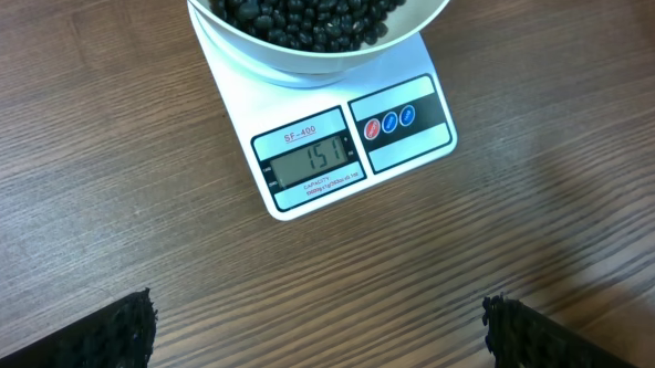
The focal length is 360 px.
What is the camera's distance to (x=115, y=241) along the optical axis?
0.245 metres

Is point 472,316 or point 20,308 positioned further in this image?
point 472,316

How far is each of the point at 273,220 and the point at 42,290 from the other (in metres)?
0.159

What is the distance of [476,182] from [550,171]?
6.9cm

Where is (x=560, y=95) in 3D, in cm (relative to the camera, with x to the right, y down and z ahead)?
(20.1, -7.6, 30.6)

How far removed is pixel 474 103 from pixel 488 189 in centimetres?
7.1

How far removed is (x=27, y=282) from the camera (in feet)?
0.772

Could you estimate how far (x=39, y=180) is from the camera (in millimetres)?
241

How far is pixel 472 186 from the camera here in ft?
0.943

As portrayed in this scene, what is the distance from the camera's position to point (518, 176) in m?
0.294

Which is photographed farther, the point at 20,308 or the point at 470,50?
the point at 470,50

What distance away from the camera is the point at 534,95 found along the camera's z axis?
11.90 inches

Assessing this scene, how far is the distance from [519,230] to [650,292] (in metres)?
0.135

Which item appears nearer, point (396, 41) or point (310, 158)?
point (396, 41)

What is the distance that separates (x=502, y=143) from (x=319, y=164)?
15.7 centimetres

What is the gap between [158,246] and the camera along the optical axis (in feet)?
0.817

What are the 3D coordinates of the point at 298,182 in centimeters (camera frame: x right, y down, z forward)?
(-2.0, -0.1, 24.9)

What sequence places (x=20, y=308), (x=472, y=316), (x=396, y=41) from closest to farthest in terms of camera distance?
(x=396, y=41)
(x=20, y=308)
(x=472, y=316)

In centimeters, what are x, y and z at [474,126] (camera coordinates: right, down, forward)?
(11.9, -4.7, 29.1)

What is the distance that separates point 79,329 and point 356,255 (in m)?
0.214

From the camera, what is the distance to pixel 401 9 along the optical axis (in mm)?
235

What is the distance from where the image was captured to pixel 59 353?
61mm

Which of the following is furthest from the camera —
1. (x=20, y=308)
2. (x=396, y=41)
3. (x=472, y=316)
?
(x=472, y=316)
